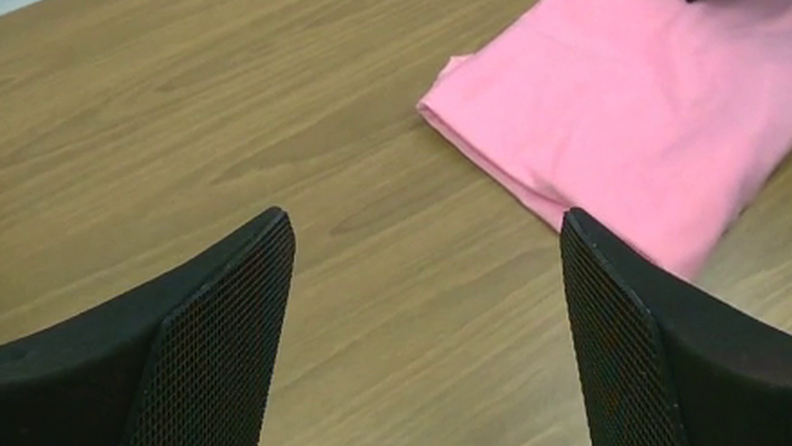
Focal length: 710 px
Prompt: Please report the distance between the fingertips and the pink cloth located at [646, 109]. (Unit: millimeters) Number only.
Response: 355

